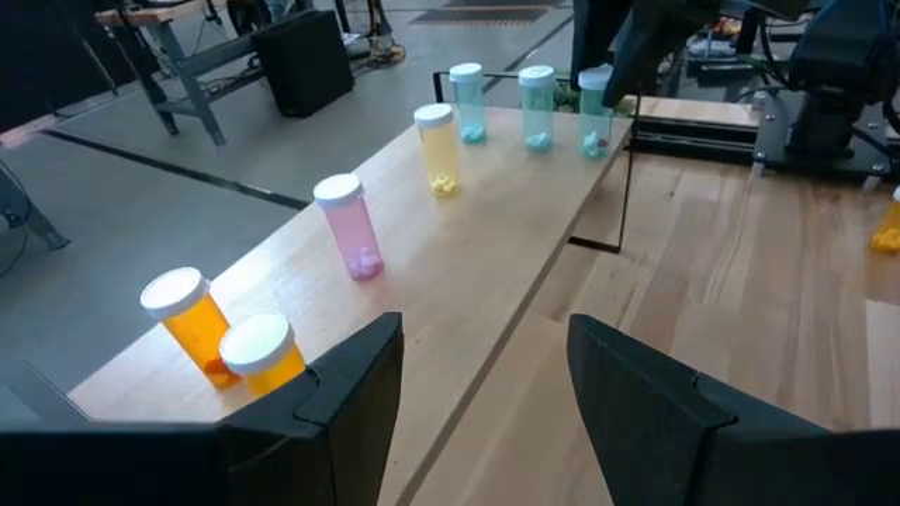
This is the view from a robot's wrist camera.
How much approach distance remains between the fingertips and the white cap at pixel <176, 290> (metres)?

Estimated 0.084 m.

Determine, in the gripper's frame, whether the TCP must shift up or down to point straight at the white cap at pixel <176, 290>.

To aim directly at the white cap at pixel <176, 290>, the end effector must shift, in its own frame, down.

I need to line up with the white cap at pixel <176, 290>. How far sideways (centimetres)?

For the white cap at pixel <176, 290>: 13.2 cm to the left.

